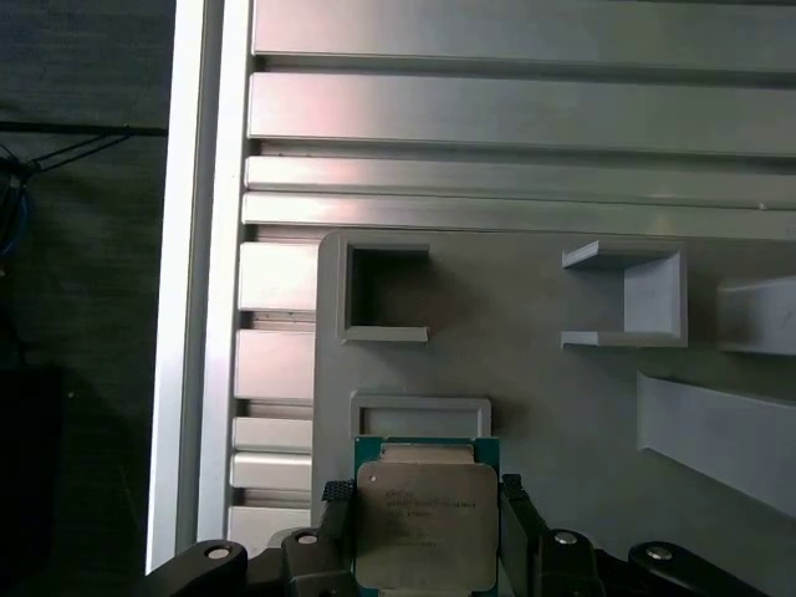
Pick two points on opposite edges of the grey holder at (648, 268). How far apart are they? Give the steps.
Real span ≈ 3.8 cm
Edges: (624, 241), (624, 346)
Span in pixels = 346 - 241 = 105 px
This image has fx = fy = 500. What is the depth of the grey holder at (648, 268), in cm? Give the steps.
Distance = focal length * real span / span in pixels = 500 * 3.8 / 105 = 18.1 cm
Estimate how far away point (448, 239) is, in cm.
21.9
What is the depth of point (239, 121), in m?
0.228
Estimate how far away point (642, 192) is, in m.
0.225
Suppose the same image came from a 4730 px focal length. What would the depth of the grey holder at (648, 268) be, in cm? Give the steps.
Distance = focal length * real span / span in pixels = 4730 * 3.8 / 105 = 171.2 cm
